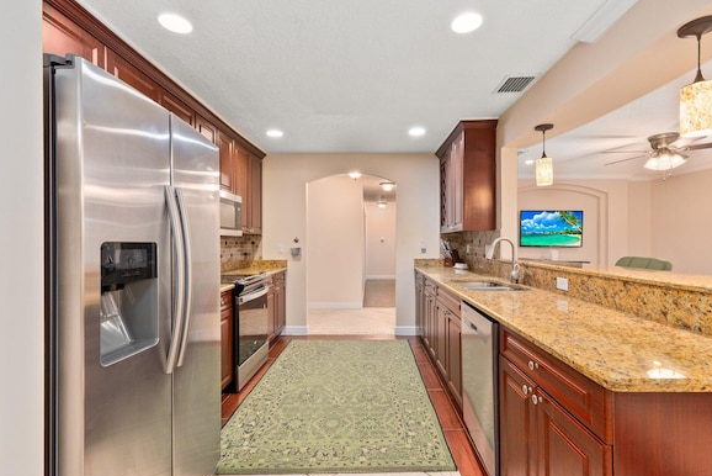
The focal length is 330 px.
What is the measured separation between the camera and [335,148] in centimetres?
438

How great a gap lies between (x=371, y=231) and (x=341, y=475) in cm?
974

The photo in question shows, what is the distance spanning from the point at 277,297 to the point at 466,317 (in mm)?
2763

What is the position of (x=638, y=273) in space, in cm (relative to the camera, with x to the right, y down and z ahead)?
(166, 21, 183)

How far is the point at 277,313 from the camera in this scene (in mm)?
4235

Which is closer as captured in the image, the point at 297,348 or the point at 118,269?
the point at 118,269

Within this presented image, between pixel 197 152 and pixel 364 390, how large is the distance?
7.35ft

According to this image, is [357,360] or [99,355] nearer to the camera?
[99,355]

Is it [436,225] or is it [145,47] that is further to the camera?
[436,225]

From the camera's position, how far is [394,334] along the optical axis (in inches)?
177

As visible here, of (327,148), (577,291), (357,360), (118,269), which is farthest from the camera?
(327,148)

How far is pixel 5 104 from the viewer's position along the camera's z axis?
0.72 meters

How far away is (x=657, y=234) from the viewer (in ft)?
20.7

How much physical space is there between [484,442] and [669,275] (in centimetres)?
134

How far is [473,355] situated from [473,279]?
1241mm

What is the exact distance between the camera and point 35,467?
2.57ft

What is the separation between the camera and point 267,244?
466cm

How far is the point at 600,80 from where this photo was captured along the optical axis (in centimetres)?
184

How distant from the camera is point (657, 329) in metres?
1.33

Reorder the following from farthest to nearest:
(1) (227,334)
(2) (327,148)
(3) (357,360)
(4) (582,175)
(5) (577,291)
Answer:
(4) (582,175) > (2) (327,148) > (3) (357,360) > (1) (227,334) > (5) (577,291)

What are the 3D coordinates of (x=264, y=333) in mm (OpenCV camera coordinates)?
(-964, 1013, 3478)

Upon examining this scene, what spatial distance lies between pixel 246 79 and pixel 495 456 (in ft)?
9.62

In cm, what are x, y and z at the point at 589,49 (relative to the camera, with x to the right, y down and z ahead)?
(139, -112, 190)
